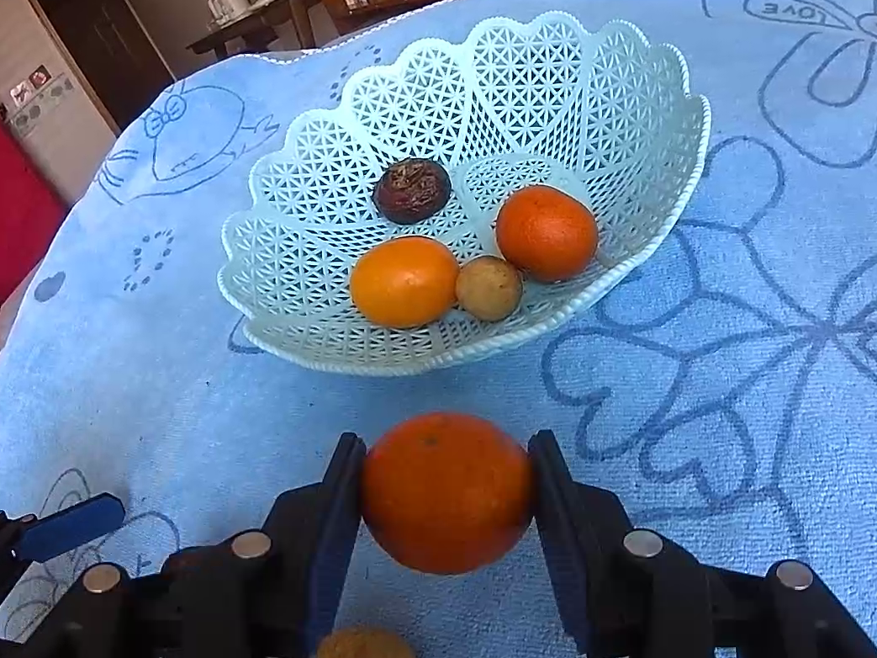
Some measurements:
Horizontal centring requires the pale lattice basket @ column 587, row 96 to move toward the left.
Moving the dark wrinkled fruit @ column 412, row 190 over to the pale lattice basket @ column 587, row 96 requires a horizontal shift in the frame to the right.
